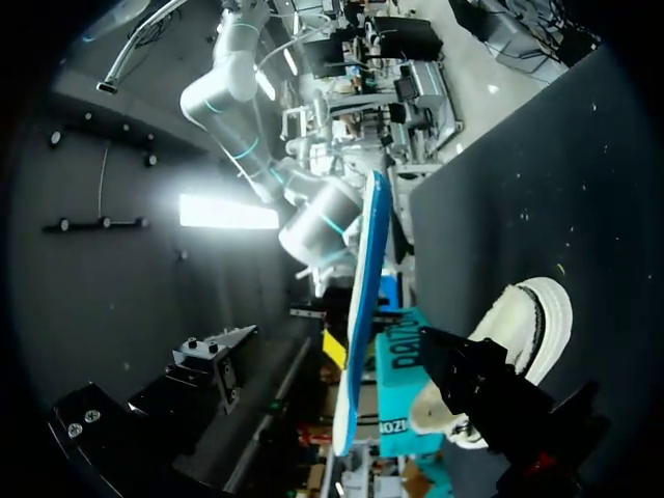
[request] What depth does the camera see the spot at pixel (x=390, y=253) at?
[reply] About 1.50 meters.
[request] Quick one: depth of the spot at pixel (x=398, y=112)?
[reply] About 1.90 meters.
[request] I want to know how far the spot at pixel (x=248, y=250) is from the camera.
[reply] About 3.74 meters.
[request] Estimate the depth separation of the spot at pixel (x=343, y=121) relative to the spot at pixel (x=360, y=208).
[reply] About 2.76 meters.
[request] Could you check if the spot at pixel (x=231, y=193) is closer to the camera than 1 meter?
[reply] Nope.
